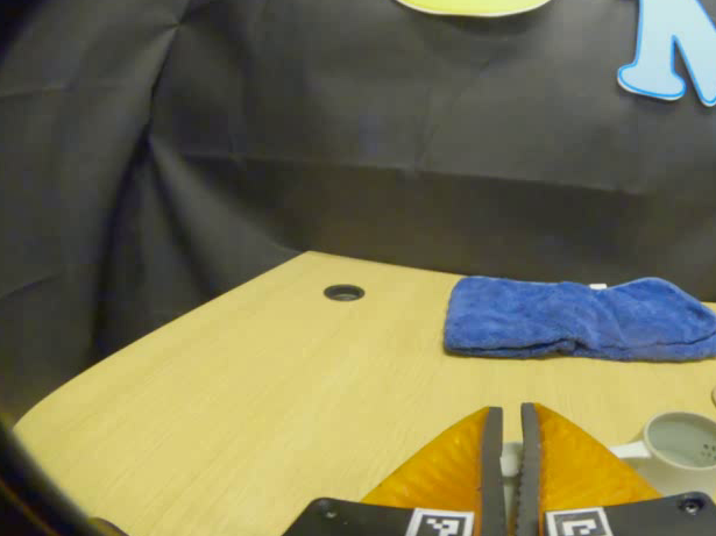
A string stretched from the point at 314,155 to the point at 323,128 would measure 52 millimetres.
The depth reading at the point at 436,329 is 435 millimetres.
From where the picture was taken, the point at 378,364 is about 365 millimetres away.
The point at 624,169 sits 448 millimetres from the camera.
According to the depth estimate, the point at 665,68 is 361 millimetres from the camera.
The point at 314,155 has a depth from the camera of 612 millimetres.
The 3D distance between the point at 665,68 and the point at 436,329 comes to 594 millimetres.
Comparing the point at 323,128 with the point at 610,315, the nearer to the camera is the point at 610,315.
